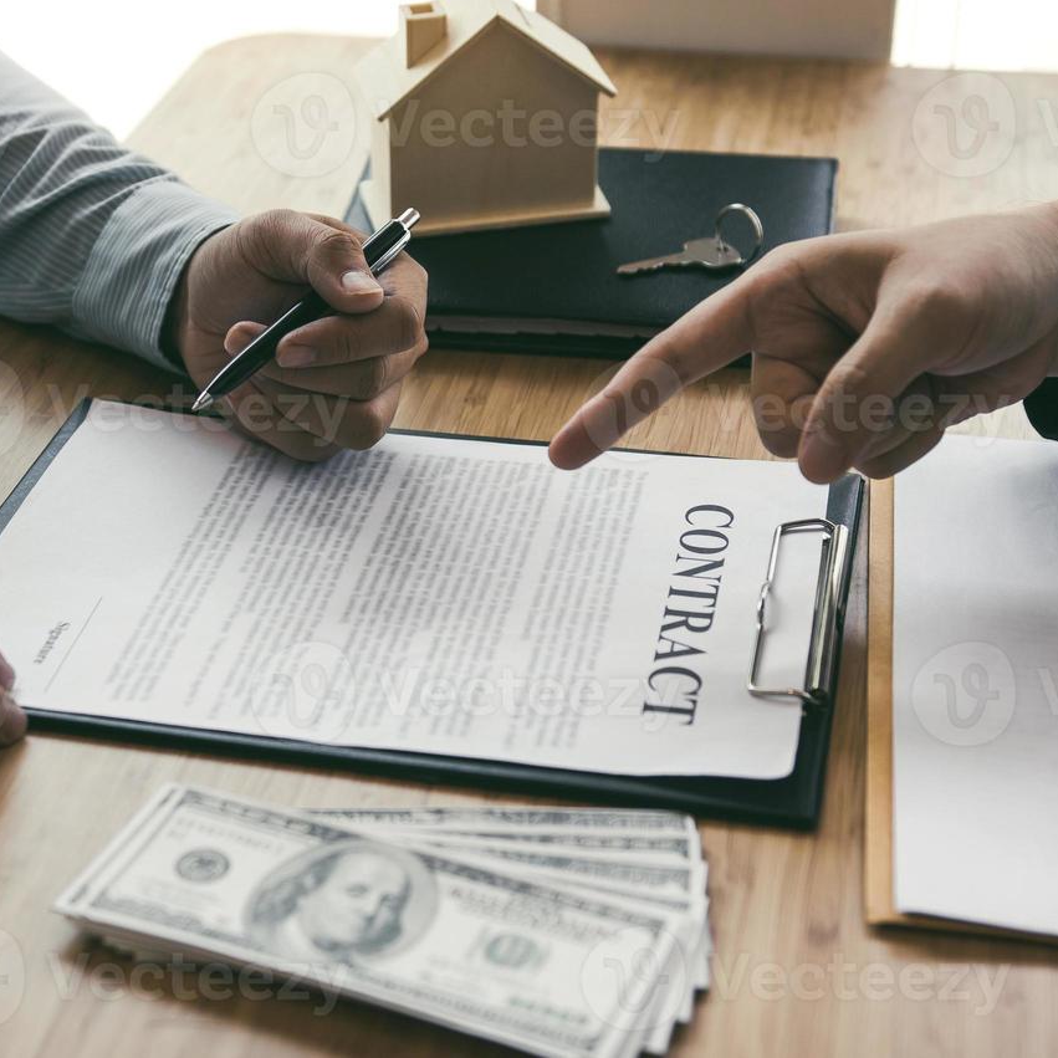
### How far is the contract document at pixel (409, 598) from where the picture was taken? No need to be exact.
86 cm

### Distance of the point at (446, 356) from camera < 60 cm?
no

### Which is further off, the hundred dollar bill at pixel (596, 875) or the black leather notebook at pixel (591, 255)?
the black leather notebook

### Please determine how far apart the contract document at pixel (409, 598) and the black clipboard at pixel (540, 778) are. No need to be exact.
11 cm

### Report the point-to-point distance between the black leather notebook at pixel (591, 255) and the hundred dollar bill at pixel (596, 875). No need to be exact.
41 cm

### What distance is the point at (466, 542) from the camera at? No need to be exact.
89 cm

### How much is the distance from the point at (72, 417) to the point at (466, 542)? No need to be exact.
19 cm

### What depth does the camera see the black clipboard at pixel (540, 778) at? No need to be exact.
78 cm

